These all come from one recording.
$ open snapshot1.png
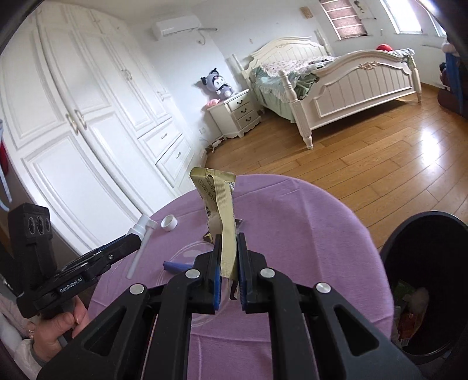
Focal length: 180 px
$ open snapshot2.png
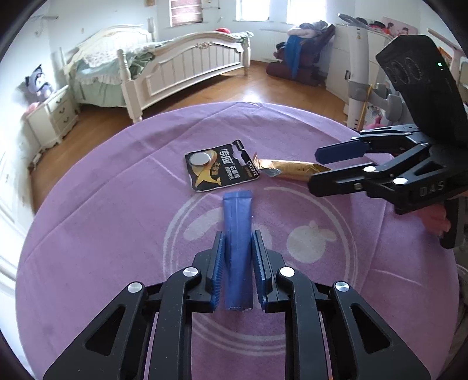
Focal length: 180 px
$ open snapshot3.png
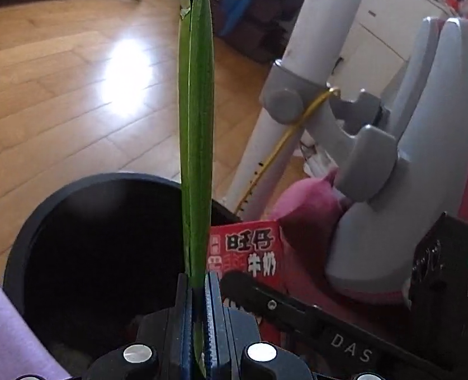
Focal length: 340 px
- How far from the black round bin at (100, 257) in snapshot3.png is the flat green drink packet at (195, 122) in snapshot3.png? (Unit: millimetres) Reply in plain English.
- 346 millimeters
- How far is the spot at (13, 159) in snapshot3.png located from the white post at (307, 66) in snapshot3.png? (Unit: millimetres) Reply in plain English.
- Estimated: 775 millimeters.
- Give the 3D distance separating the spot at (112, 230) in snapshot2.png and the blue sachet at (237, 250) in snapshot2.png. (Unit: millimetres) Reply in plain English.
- 110 millimeters
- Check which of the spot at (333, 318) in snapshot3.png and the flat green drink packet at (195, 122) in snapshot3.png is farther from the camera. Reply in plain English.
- It would be the spot at (333, 318) in snapshot3.png.
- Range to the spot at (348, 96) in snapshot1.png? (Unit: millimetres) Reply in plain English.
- The spot at (348, 96) in snapshot1.png sits about 1172 millimeters away.
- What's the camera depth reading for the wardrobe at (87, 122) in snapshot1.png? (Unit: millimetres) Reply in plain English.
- 707 millimeters, roughly.
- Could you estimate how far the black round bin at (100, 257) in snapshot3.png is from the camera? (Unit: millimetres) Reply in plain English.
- Estimated at 387 millimeters.
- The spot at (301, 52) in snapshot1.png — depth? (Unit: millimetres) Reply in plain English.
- It's roughly 2429 millimeters from the lens.
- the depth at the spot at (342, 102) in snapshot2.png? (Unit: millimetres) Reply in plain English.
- It's about 1820 millimeters away.
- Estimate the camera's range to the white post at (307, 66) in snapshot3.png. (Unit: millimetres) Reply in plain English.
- The camera is 481 millimeters from the white post at (307, 66) in snapshot3.png.
